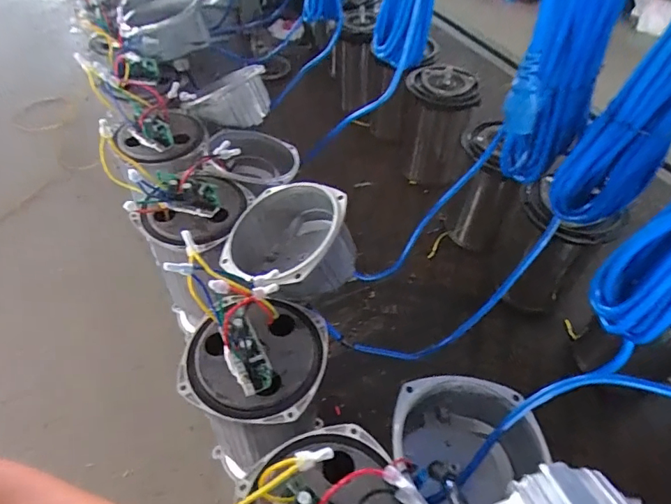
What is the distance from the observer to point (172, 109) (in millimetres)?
715

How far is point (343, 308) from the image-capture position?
2.507ft

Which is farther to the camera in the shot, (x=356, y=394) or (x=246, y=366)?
(x=356, y=394)

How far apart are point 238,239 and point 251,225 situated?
0.076ft

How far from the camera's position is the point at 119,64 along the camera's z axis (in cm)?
83.8

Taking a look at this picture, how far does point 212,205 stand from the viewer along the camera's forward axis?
0.569 metres

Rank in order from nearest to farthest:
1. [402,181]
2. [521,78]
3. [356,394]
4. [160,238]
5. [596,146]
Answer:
1. [521,78]
2. [596,146]
3. [160,238]
4. [356,394]
5. [402,181]

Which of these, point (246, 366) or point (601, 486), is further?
point (246, 366)

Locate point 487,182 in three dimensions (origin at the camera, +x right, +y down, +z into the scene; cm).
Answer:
(24.9, -11.4, 75.2)

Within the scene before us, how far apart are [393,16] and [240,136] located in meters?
0.285

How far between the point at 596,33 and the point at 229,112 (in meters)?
0.511

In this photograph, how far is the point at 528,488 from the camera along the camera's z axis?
0.263 meters

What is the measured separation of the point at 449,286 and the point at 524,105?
19.57 inches

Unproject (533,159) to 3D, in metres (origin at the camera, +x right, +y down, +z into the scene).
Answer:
(0.220, -0.103, 0.509)

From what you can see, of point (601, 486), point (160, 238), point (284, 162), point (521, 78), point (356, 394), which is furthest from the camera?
point (284, 162)

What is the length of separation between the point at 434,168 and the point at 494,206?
0.222 meters

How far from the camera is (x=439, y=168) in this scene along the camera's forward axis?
96.7 cm

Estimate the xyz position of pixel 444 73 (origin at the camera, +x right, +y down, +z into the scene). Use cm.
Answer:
(20.4, -33.4, 85.9)

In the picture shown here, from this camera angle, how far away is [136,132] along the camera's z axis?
2.204 ft

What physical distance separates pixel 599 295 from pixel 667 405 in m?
0.495

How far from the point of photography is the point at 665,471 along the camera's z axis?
2.260 ft

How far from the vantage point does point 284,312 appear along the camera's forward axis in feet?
1.563

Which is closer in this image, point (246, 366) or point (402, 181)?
point (246, 366)
